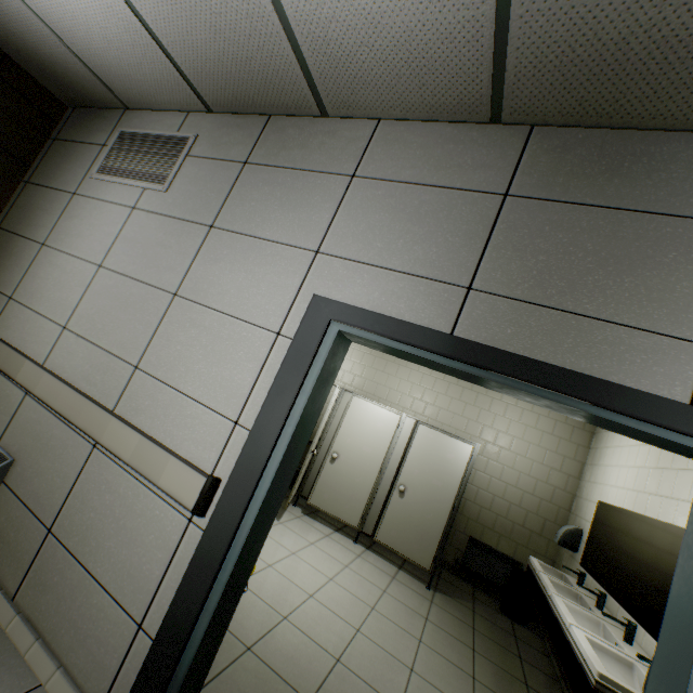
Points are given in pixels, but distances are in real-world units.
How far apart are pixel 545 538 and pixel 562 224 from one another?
5.44m

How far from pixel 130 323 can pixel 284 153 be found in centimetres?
144

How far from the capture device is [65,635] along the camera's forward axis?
1.68 meters

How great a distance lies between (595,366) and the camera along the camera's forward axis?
128 centimetres

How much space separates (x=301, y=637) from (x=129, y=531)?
1.75 m

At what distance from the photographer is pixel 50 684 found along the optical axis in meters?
1.61

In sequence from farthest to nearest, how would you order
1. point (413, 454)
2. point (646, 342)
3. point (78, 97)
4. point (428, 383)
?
point (428, 383), point (413, 454), point (78, 97), point (646, 342)

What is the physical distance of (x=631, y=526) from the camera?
10.8 ft

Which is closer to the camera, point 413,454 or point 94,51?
point 94,51

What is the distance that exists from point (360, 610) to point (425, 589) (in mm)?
1492

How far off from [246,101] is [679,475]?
4.34m

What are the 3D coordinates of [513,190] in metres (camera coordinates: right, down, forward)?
(0.77, -0.72, 1.59)

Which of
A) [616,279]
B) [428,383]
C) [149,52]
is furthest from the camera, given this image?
[428,383]

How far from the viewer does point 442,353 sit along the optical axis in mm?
1457

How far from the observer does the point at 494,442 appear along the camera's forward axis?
5.79m

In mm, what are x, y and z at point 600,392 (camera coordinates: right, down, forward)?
(903, 164, 1232)

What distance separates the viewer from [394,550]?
4.73 metres

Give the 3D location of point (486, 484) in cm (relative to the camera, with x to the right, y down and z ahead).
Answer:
(228, 225, 564)

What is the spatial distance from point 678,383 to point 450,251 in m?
0.96

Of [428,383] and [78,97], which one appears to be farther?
[428,383]

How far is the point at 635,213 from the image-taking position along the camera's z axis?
54.7 inches

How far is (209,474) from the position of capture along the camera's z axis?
64.3 inches

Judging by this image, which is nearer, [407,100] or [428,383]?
[407,100]
